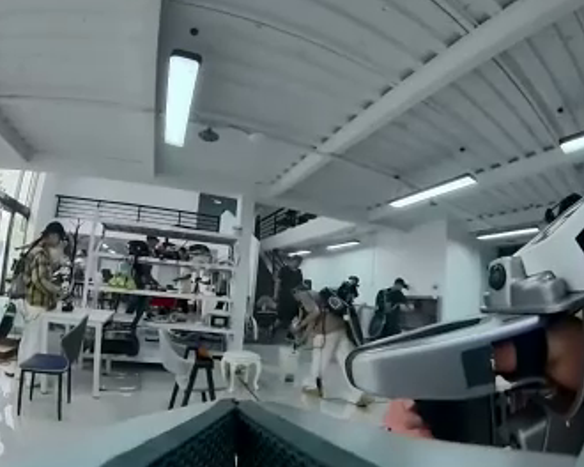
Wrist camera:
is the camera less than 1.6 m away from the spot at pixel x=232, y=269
No.

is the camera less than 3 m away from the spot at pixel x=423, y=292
No.

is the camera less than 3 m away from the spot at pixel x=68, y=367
Yes.

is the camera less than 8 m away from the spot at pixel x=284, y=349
Yes.

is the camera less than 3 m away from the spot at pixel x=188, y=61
Yes.

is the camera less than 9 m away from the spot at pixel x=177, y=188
Yes.

